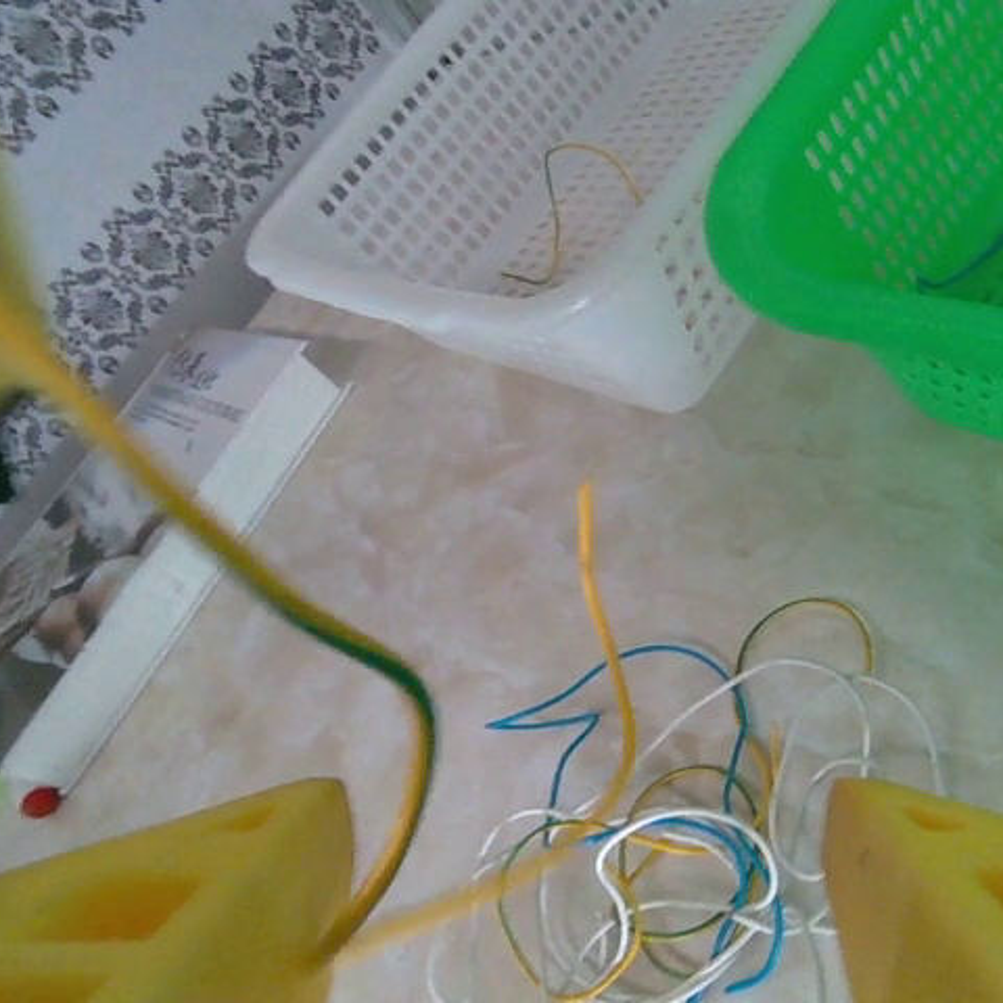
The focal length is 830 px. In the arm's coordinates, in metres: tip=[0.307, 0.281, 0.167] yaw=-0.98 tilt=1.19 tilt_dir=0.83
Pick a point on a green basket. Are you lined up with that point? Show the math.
Green basket: pixel (893, 161)
Spot straight below the gripper: (916, 996)
Gap right in the picture ≈ 0.066 m, ignoring height (the point only appears left of the landing spot because of the viewpoint)
Gap up in the picture ≈ 0.227 m
Picture right, in the arm's axes = (cos(yaw), sin(yaw)) = (cos(-0.98), sin(-0.98)) = (0.557, -0.830)
Picture up, in the arm's axes = (-sin(yaw), cos(yaw)) = (0.830, 0.557)
Move = gap right × picture right + gap up × picture up = 0.066 × (0.557, -0.830) + 0.227 × (0.830, 0.557) = (0.225, 0.072) m
Target = tip + move = (0.307, 0.281) + (0.225, 0.072) = (0.532, 0.353) m
Length of the move = √(0.225² + 0.072²) = 0.236 m
Lined up (within 0.02 m)? 0.236 ≥ 0.02, so no
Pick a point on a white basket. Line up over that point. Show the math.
White basket: pixel (421, 203)
Spot straight below the gripper: (916, 996)
Gap right in the picture ≈ -0.150 m
Gap up in the picture ≈ 0.375 m
Picture right, in the arm's axes = (cos(yaw), sin(yaw)) = (cos(-0.98), sin(-0.98)) = (0.557, -0.830)
Picture up, in the arm's axes = (-sin(yaw), cos(yaw)) = (0.830, 0.557)
Move = gap right × picture right + gap up × picture up = -0.150 × (0.557, -0.830) + 0.375 × (0.830, 0.557) = (0.228, 0.333) m
Target = tip + move = (0.307, 0.281) + (0.228, 0.333) = (0.535, 0.614) m
Length of the move = √(0.228² + 0.333²) = 0.404 m
Lined up before moving (within 0.02 m)? 0.404 ≥ 0.02, so no
